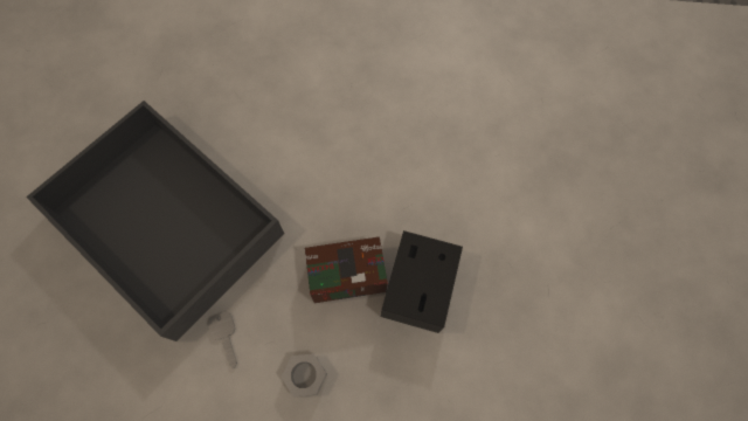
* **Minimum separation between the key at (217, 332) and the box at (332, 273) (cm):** 7.1 cm
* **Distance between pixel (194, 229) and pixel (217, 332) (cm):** 9.9 cm
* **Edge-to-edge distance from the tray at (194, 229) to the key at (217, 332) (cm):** 0.7 cm
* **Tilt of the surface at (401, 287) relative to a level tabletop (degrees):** 0 degrees
